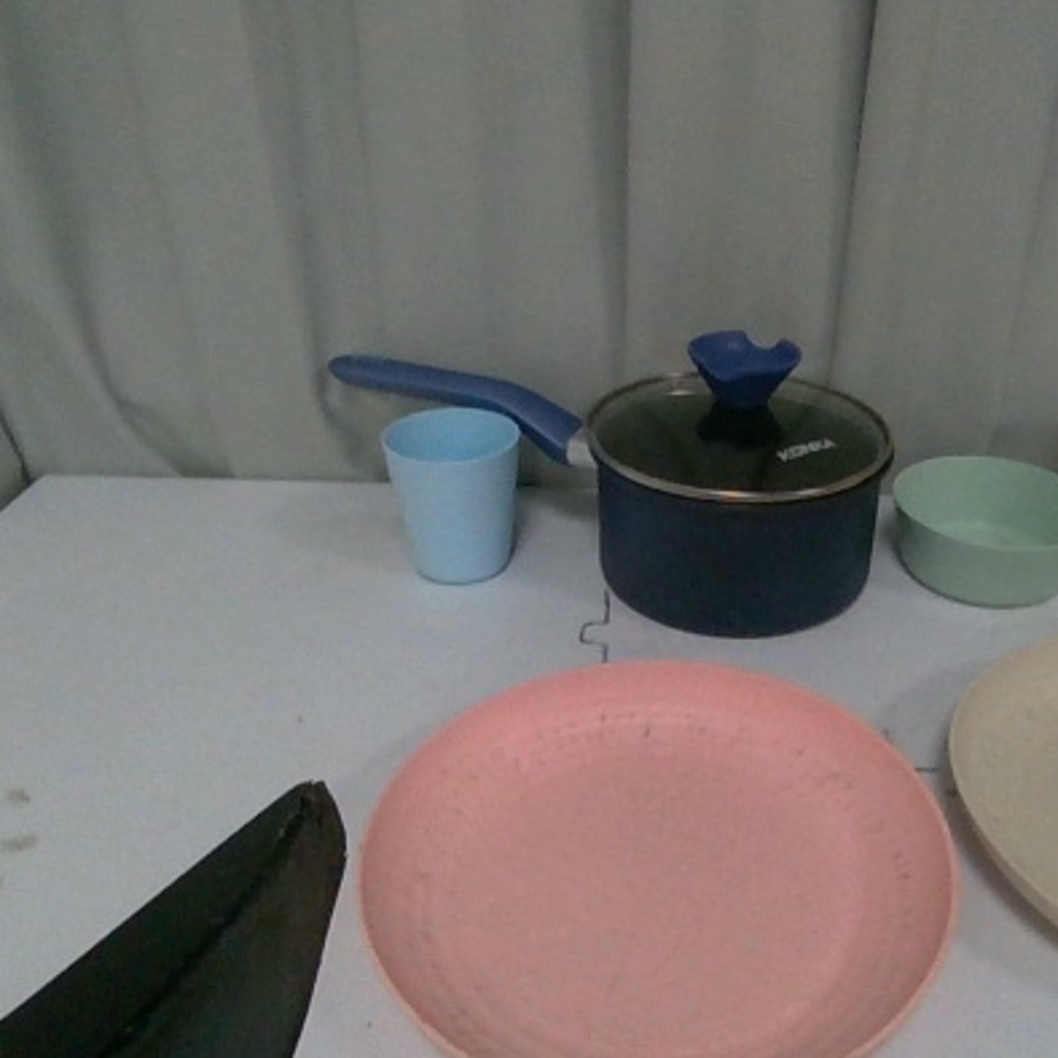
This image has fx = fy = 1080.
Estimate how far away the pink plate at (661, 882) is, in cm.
39.7
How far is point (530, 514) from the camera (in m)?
0.699
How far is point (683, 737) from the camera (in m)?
0.498
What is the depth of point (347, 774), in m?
0.488
